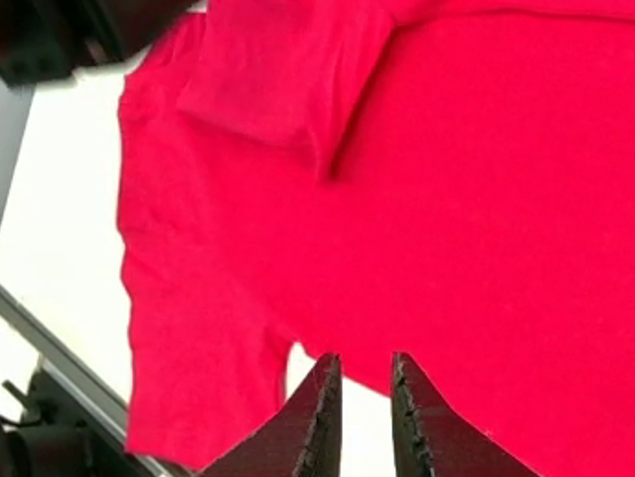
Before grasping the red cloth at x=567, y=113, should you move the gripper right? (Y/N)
Y
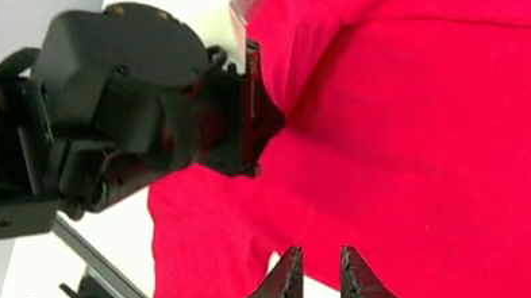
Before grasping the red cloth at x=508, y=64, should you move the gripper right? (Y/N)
Y
